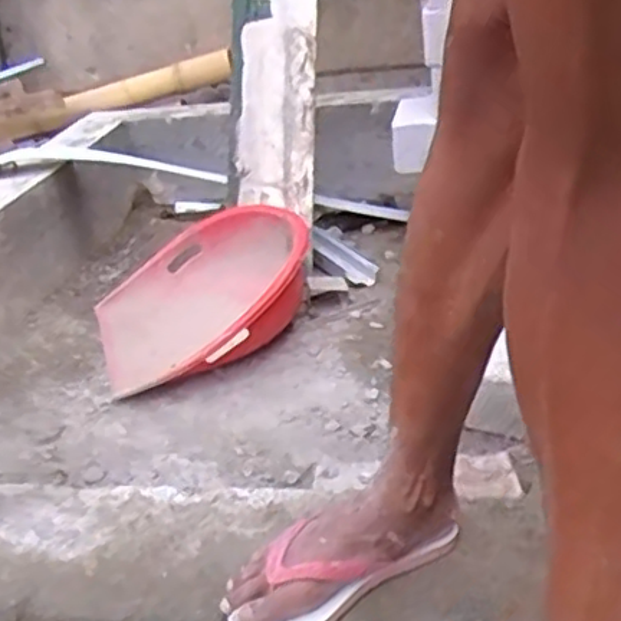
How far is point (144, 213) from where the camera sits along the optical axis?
6.743 ft

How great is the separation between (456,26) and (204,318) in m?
0.952

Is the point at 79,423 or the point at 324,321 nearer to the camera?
the point at 79,423

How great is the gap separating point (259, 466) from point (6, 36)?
1.914m

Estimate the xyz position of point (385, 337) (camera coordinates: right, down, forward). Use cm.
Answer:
(12.9, 4.7, 139.5)

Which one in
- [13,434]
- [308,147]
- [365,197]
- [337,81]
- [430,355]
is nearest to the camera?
[430,355]

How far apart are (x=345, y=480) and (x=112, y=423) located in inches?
15.63

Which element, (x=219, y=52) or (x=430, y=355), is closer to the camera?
(x=430, y=355)

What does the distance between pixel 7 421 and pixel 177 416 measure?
277 mm

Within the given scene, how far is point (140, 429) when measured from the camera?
119.0cm

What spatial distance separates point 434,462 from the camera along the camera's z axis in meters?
0.710

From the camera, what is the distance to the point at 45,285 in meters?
1.617

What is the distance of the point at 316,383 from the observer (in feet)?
4.151

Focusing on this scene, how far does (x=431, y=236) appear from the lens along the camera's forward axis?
59.2 centimetres

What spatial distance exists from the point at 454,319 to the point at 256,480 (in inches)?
20.69

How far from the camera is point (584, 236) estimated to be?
30.5cm

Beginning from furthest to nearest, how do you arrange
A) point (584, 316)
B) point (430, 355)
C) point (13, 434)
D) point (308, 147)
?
point (308, 147) > point (13, 434) > point (430, 355) > point (584, 316)

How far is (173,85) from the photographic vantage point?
220.8 cm

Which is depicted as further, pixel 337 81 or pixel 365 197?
pixel 337 81

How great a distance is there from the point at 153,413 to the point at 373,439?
0.351 m

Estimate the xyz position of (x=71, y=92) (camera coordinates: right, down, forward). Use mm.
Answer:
(-670, -606, 2263)

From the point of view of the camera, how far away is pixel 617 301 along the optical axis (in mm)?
311

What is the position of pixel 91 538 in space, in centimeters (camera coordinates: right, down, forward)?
(-23.1, 24.0, 82.8)
